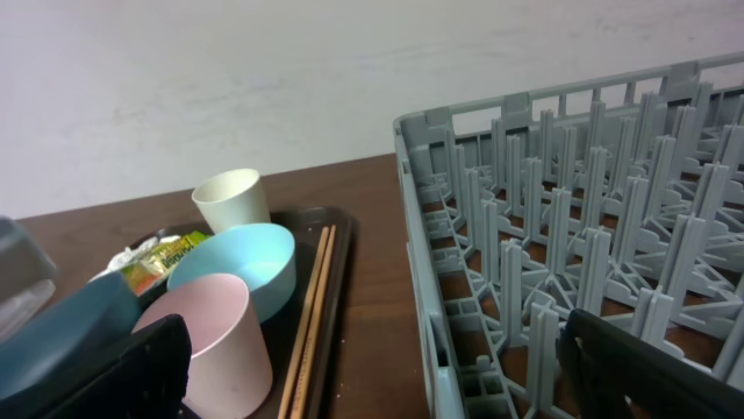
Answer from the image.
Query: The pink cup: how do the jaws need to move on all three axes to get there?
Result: I'd say 86 millimeters left, 124 millimeters down and 90 millimeters forward.
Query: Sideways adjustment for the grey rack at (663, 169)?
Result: Something like 244 millimeters right.
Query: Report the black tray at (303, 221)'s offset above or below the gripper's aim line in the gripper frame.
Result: For the arm to point straight at the black tray at (303, 221), its up/down shift in the gripper frame is 142 millimeters down.
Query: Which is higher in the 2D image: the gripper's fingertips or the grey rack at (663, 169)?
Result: In the 2D image, the grey rack at (663, 169) appears higher than the gripper's fingertips.
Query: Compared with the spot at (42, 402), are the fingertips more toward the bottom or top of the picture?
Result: The fingertips are closer to the top edge than the spot at (42, 402).
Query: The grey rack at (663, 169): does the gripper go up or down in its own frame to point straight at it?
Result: For pointing at the grey rack at (663, 169), the required vertical shift in the gripper's own frame is down.
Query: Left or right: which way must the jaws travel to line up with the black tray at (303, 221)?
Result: left
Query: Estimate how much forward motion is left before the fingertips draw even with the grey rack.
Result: It's 227 millimeters.
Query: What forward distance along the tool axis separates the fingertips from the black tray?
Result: The black tray is 354 millimeters ahead.
